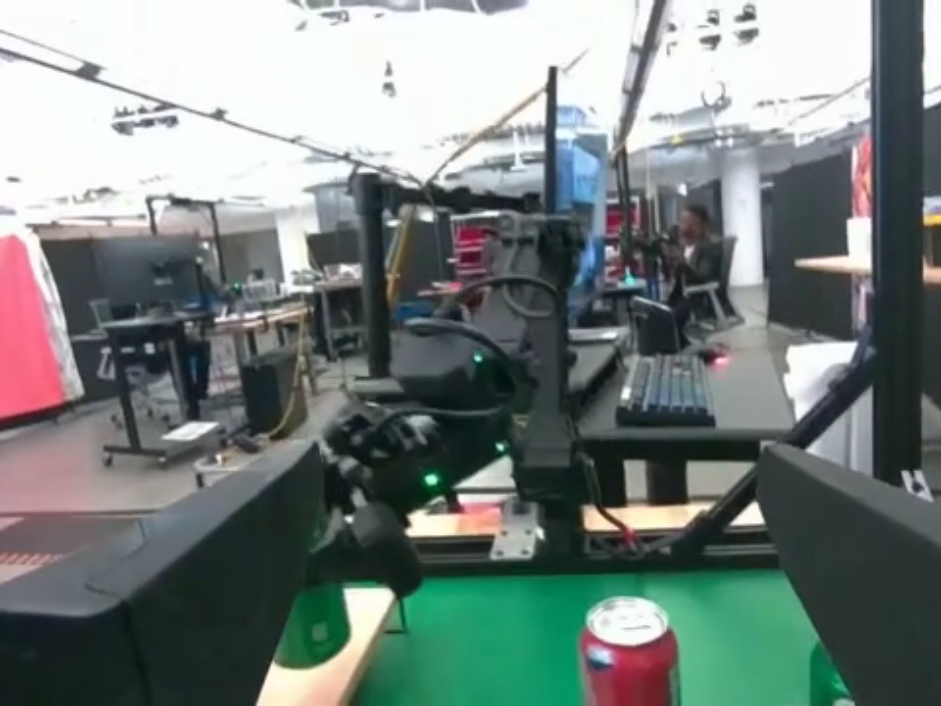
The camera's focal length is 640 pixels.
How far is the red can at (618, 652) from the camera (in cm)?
40.2
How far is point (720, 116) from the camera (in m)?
4.84
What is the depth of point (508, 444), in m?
0.50
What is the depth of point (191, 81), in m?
4.37
